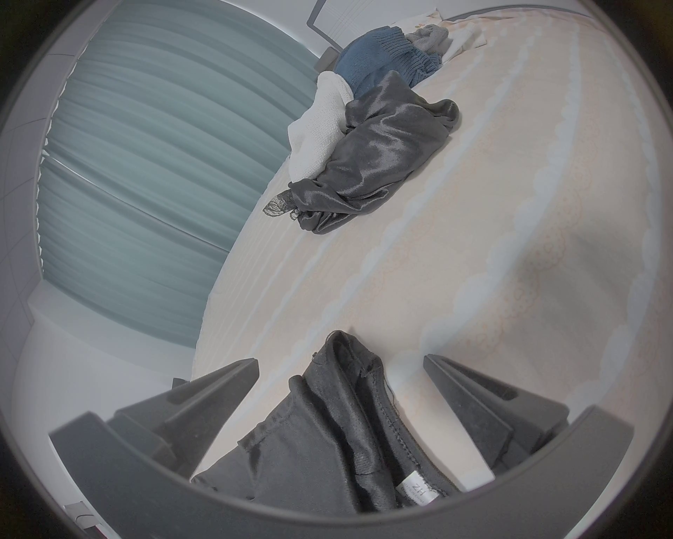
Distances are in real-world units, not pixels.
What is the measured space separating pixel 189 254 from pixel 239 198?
70.3 centimetres

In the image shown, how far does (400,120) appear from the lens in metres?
0.117

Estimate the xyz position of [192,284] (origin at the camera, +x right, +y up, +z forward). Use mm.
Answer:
(-1413, -141, 1507)

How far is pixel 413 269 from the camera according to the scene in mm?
117

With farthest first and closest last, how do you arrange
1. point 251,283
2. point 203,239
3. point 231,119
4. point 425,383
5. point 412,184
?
1. point 203,239
2. point 231,119
3. point 251,283
4. point 412,184
5. point 425,383

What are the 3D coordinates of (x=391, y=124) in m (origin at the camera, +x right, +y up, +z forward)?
(0.046, 0.121, 0.123)

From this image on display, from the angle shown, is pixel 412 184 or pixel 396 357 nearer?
pixel 396 357

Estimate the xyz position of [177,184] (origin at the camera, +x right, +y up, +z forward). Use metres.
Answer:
(-1.208, 0.652, 1.022)

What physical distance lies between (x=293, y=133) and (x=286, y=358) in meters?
0.280

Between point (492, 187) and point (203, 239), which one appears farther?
point (203, 239)

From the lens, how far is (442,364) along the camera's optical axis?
0.075 meters

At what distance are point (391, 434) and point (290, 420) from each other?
0.277 feet

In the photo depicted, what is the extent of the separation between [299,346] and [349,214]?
14.6 centimetres

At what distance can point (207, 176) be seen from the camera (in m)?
1.093

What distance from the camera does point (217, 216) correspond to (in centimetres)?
128.8

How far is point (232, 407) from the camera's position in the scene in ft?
0.201

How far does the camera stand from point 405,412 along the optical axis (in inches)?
3.25

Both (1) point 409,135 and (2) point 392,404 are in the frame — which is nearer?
(2) point 392,404

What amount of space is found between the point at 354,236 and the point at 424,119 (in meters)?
0.122

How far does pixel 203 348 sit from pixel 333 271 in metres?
0.874

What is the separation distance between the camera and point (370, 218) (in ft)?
0.555

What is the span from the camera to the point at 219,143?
100.0 centimetres

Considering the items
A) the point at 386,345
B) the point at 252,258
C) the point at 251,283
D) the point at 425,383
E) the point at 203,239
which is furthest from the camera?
the point at 203,239
